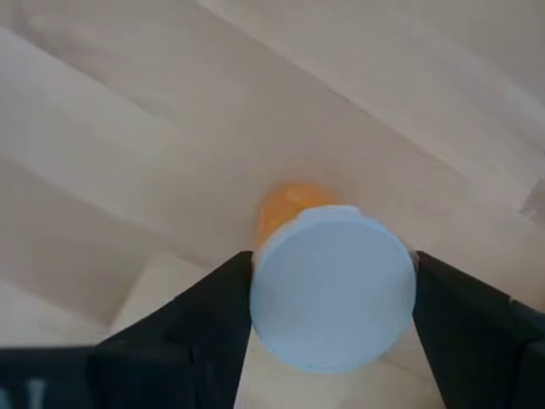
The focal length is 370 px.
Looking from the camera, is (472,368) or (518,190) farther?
(518,190)

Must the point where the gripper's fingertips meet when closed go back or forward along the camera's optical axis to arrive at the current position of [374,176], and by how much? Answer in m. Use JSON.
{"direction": "forward", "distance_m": 0.055}

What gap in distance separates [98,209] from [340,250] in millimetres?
117

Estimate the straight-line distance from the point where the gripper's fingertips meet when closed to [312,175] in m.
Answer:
0.062

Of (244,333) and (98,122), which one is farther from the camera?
(98,122)

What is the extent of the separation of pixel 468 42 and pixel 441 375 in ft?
0.454

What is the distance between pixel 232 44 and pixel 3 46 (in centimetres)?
9.0

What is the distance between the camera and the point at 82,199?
16.4cm

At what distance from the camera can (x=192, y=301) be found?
2.85 inches

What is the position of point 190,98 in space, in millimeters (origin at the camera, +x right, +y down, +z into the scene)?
(-34, -45, 157)

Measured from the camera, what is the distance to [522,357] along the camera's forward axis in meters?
0.058

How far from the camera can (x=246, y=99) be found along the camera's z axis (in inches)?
6.18

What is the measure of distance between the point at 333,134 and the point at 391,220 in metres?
0.048

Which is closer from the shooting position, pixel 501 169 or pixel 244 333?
pixel 244 333

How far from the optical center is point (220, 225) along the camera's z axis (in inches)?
6.53

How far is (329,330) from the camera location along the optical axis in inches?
3.86

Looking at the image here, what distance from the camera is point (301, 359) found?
99mm

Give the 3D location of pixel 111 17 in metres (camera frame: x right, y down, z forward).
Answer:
(-0.064, -0.075, 0.152)

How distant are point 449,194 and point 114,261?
0.155 meters

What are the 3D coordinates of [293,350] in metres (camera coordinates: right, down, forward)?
(0.006, 0.039, 0.098)

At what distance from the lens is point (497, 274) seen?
0.560 feet

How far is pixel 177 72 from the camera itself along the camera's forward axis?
0.155 m

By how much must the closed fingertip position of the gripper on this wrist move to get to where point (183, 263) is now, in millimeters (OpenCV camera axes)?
(-59, 9, 61)

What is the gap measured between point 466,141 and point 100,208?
16.5cm

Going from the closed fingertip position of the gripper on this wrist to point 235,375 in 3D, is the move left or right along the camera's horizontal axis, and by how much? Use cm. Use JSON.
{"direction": "left", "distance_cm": 2.8}
